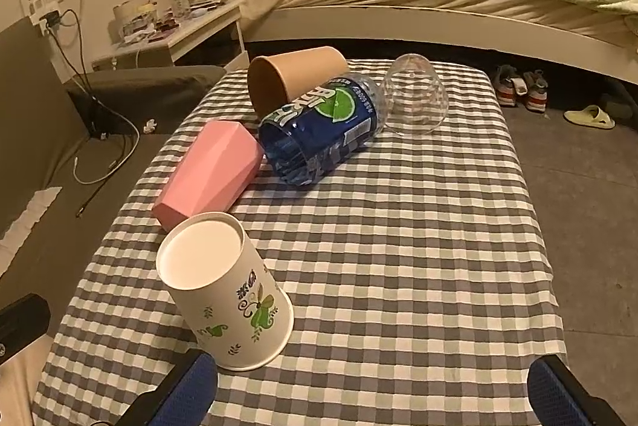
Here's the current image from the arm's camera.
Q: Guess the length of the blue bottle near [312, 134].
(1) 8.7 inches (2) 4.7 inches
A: 2
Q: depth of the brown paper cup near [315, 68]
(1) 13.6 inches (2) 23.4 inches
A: 1
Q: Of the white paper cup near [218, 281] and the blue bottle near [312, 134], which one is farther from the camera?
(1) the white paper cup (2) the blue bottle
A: 2
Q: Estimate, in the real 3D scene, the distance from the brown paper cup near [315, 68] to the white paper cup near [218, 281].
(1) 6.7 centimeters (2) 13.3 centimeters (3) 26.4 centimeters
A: 3
